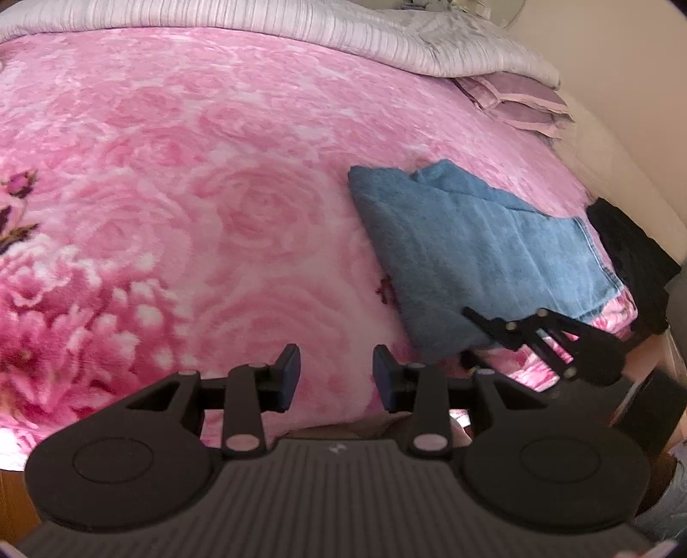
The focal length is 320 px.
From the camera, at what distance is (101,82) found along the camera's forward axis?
0.317 meters

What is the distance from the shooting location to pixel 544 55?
103.1 centimetres

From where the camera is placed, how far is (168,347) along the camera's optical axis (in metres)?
0.180

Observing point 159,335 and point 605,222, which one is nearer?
point 159,335

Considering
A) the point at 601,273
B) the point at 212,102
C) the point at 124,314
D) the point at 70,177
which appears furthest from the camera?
the point at 601,273

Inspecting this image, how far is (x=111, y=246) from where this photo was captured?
197mm

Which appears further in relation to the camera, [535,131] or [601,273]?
[535,131]

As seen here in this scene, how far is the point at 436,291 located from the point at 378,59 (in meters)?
0.756

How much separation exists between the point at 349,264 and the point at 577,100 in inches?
53.35

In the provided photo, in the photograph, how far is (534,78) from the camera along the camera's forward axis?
83.9 centimetres

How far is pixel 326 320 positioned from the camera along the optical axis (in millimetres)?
237

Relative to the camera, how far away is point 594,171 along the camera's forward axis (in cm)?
86.6

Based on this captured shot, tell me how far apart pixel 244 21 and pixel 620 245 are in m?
1.087

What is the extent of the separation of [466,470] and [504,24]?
2.044 metres

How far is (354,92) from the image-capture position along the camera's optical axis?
0.560m

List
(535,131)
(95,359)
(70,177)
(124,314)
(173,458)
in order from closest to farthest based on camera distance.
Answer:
1. (173,458)
2. (95,359)
3. (124,314)
4. (70,177)
5. (535,131)

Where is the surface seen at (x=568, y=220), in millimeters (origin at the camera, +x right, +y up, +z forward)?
(414, 110, 480)

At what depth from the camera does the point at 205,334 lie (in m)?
0.195

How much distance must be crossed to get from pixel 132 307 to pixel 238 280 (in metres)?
0.079

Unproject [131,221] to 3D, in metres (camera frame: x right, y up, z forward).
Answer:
(-0.164, 0.047, 0.216)

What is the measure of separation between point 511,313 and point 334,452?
0.993 feet

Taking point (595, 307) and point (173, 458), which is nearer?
point (173, 458)

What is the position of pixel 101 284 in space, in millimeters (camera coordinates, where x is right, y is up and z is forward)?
(-162, -2, 178)
